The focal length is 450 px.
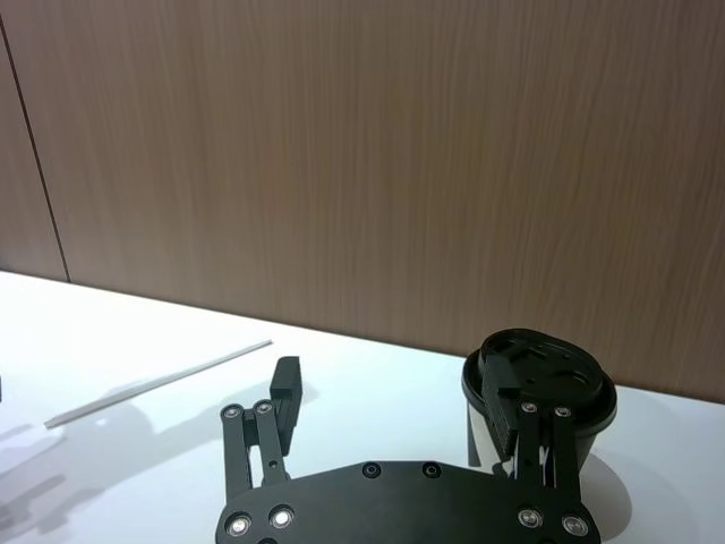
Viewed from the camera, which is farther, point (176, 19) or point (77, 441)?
point (176, 19)

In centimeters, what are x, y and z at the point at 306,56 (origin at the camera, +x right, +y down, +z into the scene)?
(-5.4, -20.0, 40.9)

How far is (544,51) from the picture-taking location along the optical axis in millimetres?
350

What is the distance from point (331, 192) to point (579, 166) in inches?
9.03

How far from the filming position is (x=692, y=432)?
1.232 feet

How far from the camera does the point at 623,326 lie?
0.413 metres

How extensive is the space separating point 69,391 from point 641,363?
1.766ft

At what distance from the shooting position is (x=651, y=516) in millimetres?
300

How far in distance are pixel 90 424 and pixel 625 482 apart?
1.401 feet

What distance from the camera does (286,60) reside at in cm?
41.7

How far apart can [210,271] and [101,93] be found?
0.758 ft

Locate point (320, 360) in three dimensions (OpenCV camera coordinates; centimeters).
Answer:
(-4.6, 9.2, 46.1)

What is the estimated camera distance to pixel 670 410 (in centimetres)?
40.1

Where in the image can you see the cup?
[542, 368]

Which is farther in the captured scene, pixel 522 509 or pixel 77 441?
pixel 77 441

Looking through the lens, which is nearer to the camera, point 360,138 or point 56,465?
point 56,465

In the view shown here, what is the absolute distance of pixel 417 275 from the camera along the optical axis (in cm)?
45.7

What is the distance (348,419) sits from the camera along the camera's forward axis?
38.0cm
